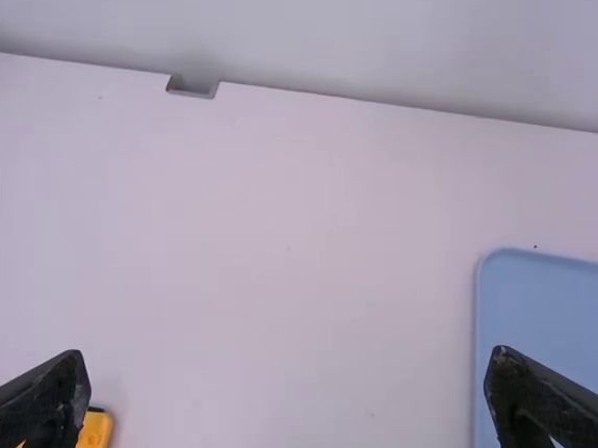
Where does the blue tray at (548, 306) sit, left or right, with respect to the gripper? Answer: right
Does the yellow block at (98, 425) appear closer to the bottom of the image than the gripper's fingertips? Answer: yes
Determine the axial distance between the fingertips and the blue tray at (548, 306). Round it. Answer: ~24 cm
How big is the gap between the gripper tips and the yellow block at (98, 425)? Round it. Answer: ~31 cm
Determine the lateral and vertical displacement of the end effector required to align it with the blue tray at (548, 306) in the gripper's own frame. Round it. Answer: right: 25 cm, then down: 17 cm
